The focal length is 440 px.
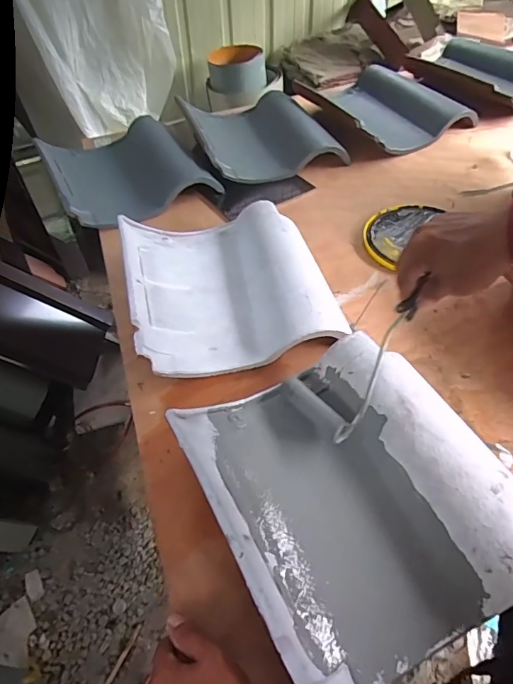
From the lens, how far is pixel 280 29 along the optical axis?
1.83 meters

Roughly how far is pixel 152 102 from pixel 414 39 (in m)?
1.08

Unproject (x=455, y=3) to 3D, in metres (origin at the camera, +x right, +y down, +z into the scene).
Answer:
(0.850, -1.442, 1.895)

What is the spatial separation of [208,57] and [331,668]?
2020mm

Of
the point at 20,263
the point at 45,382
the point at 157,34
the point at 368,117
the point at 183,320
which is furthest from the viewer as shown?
the point at 20,263

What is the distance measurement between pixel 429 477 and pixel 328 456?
11.7 centimetres

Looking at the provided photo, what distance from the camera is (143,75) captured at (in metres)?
1.75

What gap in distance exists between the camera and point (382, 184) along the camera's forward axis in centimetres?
91.5

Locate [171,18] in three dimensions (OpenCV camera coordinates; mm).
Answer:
(-316, -1198, 1647)

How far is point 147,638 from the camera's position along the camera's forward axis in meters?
1.11

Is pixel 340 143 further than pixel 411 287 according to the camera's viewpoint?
Yes

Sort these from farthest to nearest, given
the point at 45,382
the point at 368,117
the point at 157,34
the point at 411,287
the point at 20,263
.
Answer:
the point at 20,263
the point at 157,34
the point at 45,382
the point at 368,117
the point at 411,287

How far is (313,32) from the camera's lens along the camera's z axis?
74.19 inches

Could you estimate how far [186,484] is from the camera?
529mm

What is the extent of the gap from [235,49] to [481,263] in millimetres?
1799

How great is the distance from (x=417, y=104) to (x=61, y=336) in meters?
1.32

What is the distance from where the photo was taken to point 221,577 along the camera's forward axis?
467mm

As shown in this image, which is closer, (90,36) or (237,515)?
(237,515)

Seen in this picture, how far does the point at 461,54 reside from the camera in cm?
121.0

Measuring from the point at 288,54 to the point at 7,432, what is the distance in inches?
71.13

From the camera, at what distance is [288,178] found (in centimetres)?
95.3

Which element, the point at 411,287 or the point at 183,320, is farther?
the point at 183,320

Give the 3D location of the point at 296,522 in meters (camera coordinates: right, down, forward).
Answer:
(0.043, 0.192, 0.474)
